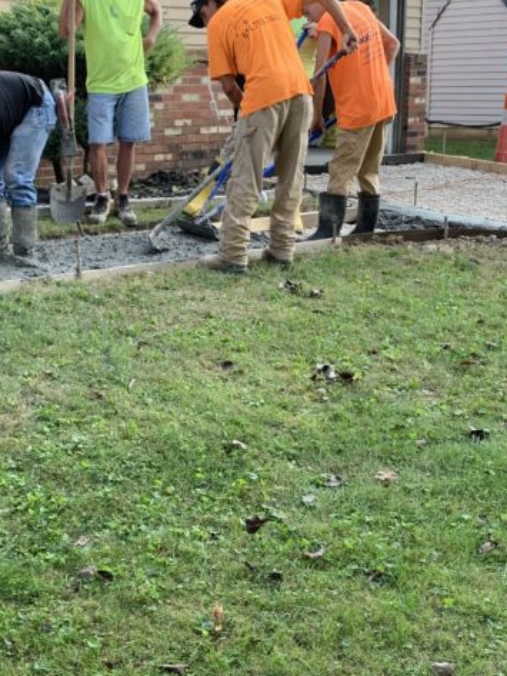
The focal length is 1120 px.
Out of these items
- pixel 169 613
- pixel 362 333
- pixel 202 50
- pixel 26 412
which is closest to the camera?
pixel 169 613

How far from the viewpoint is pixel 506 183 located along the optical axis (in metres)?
12.9

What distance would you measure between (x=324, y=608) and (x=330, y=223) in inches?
211

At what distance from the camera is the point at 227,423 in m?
4.58

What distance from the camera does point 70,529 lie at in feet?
12.1

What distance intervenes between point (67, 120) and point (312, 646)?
5.56m

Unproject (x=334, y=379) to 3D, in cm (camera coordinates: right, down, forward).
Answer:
(38, 20, 526)

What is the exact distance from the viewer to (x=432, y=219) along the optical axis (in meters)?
9.61

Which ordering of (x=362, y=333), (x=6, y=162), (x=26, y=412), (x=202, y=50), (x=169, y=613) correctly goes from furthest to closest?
1. (x=202, y=50)
2. (x=6, y=162)
3. (x=362, y=333)
4. (x=26, y=412)
5. (x=169, y=613)

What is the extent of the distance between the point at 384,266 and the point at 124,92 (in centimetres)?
249

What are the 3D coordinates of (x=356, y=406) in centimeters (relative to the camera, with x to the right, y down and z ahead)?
(45, 30, 492)

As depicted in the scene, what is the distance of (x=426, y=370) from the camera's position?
5.49m

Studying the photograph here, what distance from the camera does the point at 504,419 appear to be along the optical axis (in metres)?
4.95

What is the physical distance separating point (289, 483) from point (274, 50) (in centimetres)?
372

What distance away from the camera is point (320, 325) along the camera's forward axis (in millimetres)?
6060

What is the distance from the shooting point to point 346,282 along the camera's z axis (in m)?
7.03

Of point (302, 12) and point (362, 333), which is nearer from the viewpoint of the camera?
point (362, 333)

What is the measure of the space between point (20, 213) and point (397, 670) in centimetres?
495

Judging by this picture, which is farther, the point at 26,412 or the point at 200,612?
the point at 26,412

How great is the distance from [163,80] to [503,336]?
567 cm

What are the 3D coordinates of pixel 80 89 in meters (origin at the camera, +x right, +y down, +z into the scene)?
(-1.56, -2.23, 10.30)

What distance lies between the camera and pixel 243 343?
223 inches

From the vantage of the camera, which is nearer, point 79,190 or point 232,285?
point 232,285
